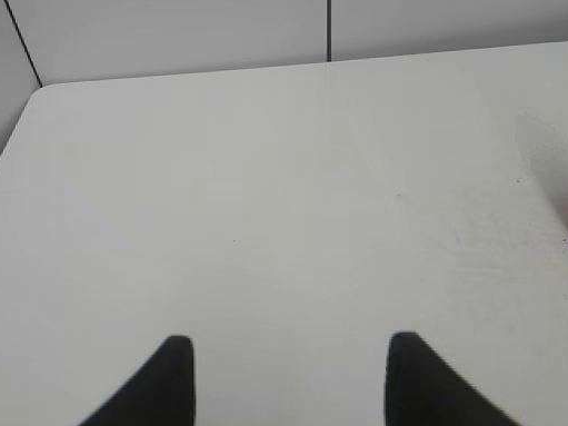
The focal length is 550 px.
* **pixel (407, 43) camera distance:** 28.7 inches
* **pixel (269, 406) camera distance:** 14.8 inches
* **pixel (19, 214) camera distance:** 21.0 inches
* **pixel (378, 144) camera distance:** 22.8 inches
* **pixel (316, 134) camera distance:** 23.6 inches
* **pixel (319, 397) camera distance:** 14.9 inches
